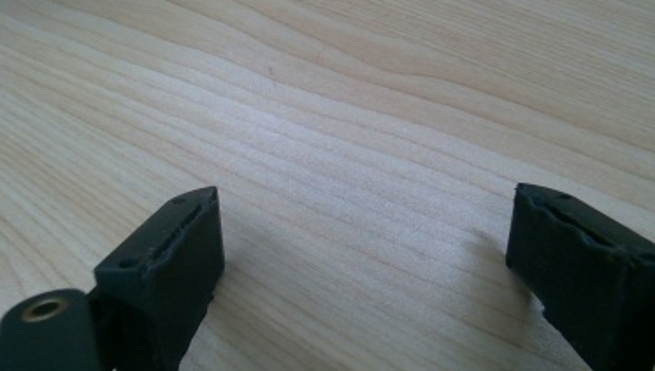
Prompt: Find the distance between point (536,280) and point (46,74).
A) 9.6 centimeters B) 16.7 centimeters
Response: B)

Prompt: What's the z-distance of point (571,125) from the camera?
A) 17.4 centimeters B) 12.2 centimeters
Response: B)

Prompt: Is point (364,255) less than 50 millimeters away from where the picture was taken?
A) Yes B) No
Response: B)

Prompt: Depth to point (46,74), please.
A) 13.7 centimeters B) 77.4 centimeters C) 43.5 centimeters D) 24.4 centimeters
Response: A)

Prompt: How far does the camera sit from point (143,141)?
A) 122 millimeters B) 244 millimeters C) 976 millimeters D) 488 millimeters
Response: A)

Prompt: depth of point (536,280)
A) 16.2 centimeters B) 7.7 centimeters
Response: B)

